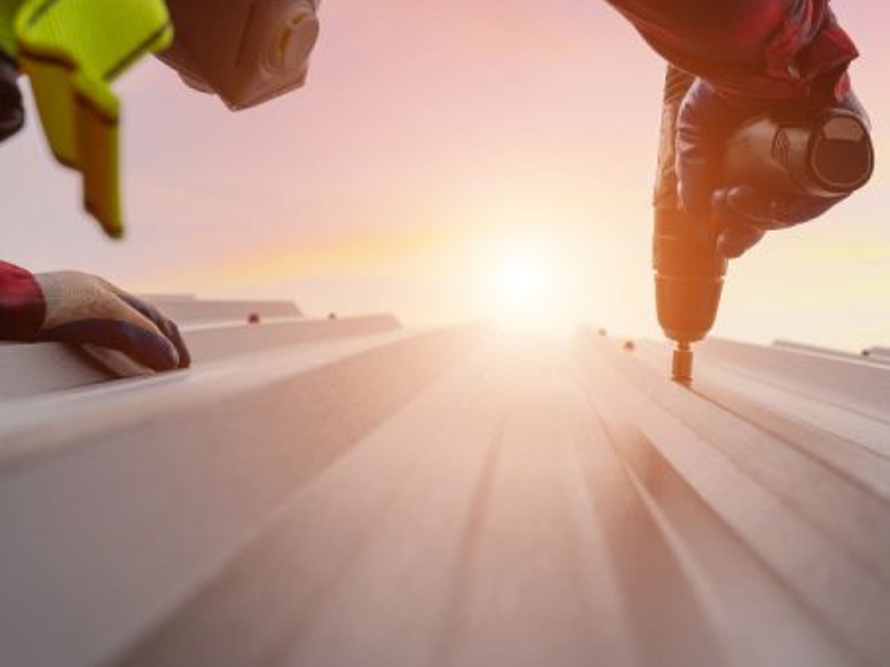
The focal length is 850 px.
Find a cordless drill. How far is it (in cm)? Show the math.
Position in the image: (753, 166)
Endpoints: (658, 319), (824, 111)
Size in pixels = sqrt((824 - 658)^2 + (319 - 111)^2) = 266 px
True size ≈ 17.7 cm
Distance = focal length * true size / size in pixels = 850 * 17.7 / 266 = 56.6 cm
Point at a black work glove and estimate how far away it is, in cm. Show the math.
Position in the image: (707, 162)
Endpoints: (719, 254), (761, 101)
Size in pixels = sqrt((761 - 719)^2 + (254 - 101)^2) = 159 px
True size ≈ 11.4 cm
Distance = focal length * true size / size in pixels = 850 * 11.4 / 159 = 60.9 cm
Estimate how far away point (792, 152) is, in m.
0.531
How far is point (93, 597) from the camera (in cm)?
29.6
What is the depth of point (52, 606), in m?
0.281
